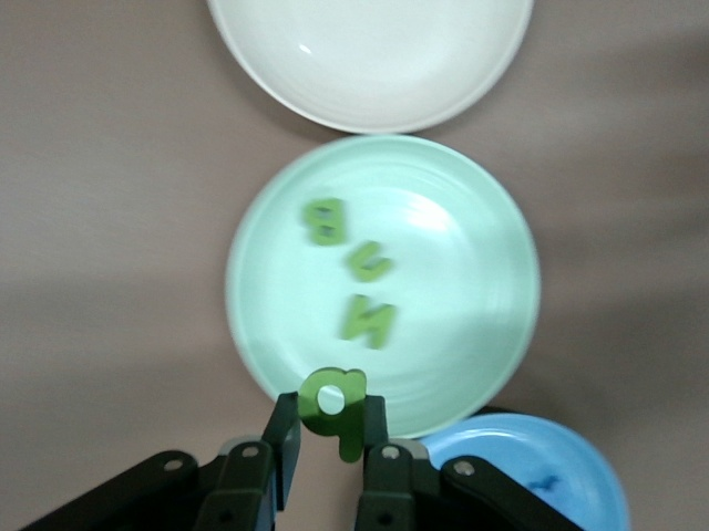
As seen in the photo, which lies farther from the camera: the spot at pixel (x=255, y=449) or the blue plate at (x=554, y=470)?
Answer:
the blue plate at (x=554, y=470)
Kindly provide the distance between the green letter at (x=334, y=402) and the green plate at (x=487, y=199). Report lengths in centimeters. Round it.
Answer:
18 cm
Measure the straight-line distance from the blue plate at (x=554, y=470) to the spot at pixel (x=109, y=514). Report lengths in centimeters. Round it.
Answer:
31 cm
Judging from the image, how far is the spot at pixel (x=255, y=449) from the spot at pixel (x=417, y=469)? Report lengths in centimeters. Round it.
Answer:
5 cm
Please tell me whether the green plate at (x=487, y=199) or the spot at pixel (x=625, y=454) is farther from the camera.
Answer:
the spot at pixel (x=625, y=454)
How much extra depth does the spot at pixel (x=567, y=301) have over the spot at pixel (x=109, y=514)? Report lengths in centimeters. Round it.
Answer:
22 cm
